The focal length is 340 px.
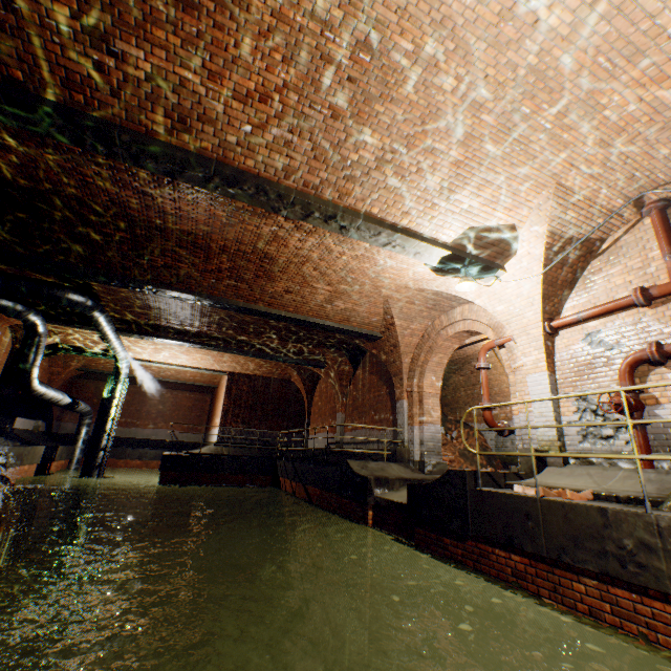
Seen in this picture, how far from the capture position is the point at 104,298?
11031mm

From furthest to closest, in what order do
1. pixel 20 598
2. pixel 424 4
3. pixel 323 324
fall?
1. pixel 20 598
2. pixel 323 324
3. pixel 424 4

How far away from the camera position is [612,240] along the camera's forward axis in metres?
6.43

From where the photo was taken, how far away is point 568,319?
22.1ft

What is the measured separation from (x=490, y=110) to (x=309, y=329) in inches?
354

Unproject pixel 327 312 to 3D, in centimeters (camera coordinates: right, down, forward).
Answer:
(-25, -70, 1046)

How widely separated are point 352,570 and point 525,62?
10.3m

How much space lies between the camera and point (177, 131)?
15.4ft

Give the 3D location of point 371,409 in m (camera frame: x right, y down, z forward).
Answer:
(1.45, 2.97, 13.48)

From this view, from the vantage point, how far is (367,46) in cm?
382

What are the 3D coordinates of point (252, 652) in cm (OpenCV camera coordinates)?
(-235, 893, 945)

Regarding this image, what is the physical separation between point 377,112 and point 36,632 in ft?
52.6

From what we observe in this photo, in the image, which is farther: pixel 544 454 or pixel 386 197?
pixel 386 197

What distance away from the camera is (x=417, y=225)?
6.24 m

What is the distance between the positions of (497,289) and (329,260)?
3.92 m

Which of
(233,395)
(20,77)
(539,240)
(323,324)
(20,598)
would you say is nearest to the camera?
(20,77)

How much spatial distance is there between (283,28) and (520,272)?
593 cm

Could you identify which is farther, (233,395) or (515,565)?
(233,395)

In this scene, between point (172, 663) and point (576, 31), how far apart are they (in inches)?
605

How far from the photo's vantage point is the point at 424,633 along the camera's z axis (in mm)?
5934

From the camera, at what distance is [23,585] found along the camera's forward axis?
40.2ft

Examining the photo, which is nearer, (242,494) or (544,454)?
(544,454)

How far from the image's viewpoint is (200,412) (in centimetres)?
2670
